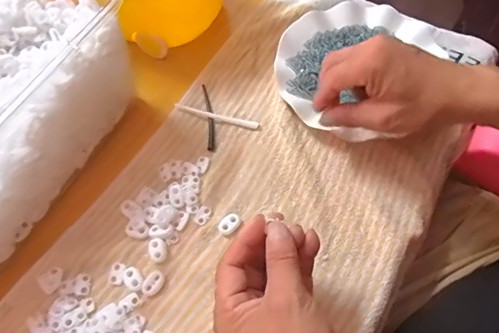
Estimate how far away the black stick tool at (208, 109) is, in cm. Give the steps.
Opposite edges: (205, 85), (211, 152)
Actual span across the view ~ 7.3 cm
Apparent span = sqrt((211 - 205)**2 + (152 - 85)**2) = 67 px
Focal length ~ 410 px
Distance from the camera = focal length * actual span / apparent span = 410 * 7.3 / 67 = 44.7 cm
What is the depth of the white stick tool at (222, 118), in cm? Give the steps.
Opposite edges: (175, 107), (260, 127)
Actual span across the view ~ 9.4 cm
Apparent span = sqrt((260 - 175)**2 + (127 - 107)**2) = 87 px
Distance from the camera = focal length * actual span / apparent span = 410 * 9.4 / 87 = 44.3 cm
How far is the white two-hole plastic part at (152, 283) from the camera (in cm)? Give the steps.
Opposite edges: (161, 271), (144, 295)
Actual span across the view ~ 2.6 cm
Apparent span = sqrt((161 - 144)**2 + (295 - 271)**2) = 29 px
Distance from the camera = focal length * actual span / apparent span = 410 * 2.6 / 29 = 36.8 cm
